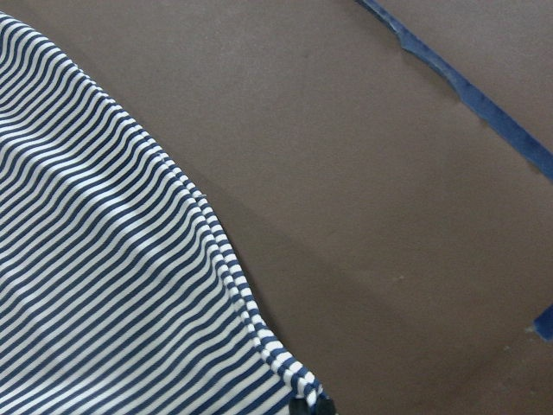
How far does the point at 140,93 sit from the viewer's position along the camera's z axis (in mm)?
238

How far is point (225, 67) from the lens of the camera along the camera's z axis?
0.232m

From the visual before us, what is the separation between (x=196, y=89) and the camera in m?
0.232

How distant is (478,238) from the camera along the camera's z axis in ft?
0.626

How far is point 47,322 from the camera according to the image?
0.217 m

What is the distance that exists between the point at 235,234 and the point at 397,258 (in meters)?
0.083

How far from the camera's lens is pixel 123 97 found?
240 millimetres

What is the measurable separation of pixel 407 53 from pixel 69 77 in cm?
19.7

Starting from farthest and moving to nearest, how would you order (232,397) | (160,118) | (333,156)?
1. (160,118)
2. (333,156)
3. (232,397)

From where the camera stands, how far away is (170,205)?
21.4cm

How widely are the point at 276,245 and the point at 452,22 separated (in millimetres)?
151

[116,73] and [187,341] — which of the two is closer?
[187,341]

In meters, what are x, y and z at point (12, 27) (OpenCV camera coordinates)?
(-0.168, -0.114, 0.252)

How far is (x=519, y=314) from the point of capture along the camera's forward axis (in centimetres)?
18.2

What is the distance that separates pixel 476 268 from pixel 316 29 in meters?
0.152

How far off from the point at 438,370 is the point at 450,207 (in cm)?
7.6

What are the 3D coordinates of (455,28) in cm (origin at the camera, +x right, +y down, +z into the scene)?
(9.5, -9.5, 21.2)

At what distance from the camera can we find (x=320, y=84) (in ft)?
0.720

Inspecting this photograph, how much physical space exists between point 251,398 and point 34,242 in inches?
5.98

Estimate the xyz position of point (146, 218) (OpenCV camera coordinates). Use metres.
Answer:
(-0.071, 0.007, 0.218)

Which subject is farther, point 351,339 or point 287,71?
point 287,71

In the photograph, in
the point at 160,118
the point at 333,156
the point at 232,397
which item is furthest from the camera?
the point at 160,118

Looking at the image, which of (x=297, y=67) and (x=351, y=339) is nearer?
(x=351, y=339)
